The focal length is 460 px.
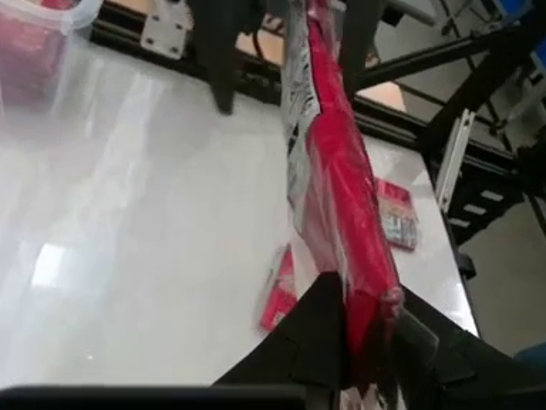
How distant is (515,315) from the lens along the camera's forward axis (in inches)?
73.46

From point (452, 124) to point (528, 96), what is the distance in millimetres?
2442

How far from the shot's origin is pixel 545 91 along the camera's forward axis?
99.22 inches

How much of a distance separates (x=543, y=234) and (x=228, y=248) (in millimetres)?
2412

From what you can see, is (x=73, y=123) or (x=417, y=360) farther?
(x=73, y=123)

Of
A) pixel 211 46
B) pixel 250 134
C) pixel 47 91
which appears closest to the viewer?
pixel 211 46

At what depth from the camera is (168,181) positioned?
49.0 cm

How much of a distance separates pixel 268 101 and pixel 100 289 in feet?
1.149

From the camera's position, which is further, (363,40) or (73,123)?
(73,123)

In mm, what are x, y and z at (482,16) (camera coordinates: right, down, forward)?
(1634, -1467, 3475)

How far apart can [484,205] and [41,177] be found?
2.323 ft

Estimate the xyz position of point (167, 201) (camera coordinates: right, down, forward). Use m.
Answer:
(-0.105, -0.003, 0.474)

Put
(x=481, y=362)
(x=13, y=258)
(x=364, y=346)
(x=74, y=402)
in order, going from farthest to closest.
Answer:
1. (x=13, y=258)
2. (x=364, y=346)
3. (x=481, y=362)
4. (x=74, y=402)

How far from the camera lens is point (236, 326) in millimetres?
419

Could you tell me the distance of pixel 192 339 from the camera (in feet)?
1.298

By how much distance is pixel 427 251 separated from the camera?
0.583 metres

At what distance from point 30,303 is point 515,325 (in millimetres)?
1939

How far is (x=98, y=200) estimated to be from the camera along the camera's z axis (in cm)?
44.5

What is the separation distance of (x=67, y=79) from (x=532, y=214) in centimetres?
255.4

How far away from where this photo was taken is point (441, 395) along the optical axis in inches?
2.28

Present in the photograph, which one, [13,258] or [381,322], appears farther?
[13,258]

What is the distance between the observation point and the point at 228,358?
398mm

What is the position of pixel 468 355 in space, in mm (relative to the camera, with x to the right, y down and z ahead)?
(28, 22, 63)
